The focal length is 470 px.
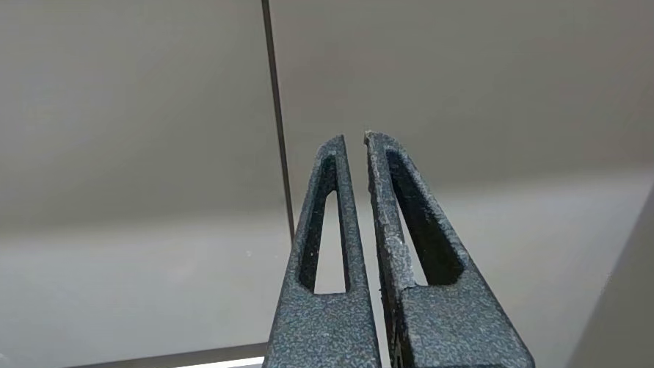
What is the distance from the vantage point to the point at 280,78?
0.238 meters

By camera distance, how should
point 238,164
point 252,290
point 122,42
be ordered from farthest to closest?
point 252,290
point 238,164
point 122,42

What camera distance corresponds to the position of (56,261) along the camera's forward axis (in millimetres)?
302

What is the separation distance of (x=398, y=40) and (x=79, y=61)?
5.97 inches

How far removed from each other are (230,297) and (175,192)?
0.108m

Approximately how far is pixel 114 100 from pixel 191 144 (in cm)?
4.4

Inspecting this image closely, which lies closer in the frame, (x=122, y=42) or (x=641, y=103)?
(x=122, y=42)

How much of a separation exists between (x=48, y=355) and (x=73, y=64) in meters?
0.263

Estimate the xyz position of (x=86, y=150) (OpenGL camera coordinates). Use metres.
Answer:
(-0.127, 0.018, -0.249)

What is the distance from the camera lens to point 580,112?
0.898 ft

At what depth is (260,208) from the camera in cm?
29.5

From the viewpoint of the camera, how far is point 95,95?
0.749 ft

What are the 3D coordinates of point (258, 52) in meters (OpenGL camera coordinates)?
(-0.034, 0.065, -0.230)

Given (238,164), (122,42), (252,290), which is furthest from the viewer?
(252,290)

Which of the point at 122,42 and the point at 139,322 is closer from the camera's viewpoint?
the point at 122,42

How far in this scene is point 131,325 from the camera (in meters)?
0.359

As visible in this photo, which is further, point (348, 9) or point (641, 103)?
point (641, 103)

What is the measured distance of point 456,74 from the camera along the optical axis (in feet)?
0.810

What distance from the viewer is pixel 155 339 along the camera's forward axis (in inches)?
14.74

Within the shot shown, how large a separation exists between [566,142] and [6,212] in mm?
333

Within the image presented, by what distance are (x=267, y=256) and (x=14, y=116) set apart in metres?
0.170

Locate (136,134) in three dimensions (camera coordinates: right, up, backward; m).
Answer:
(-0.100, 0.026, -0.247)

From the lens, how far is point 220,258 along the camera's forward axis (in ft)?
1.052
